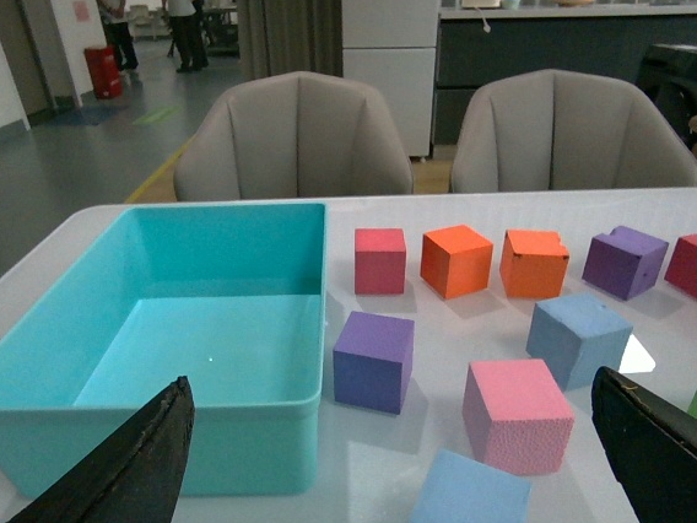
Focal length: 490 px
[INFO] line length the teal bin located at <188, 325> to point <111, 252>: 11.5 cm
[INFO] the teal bin located at <188, 325> depth (from camera): 53.9 cm
[INFO] farther one between point <368, 492> and point <466, 295>: point <466, 295>
[INFO] point <655, 294> z distance from camera: 58.7 cm
[INFO] dist point <655, 294> to point <503, 343>: 22.1 cm
[INFO] point <503, 343> depth: 51.4 cm
[INFO] distance to point <111, 252> minus distance to point <16, 447>: 20.8 cm
[INFO] camera depth of point <560, 273>: 55.6 cm
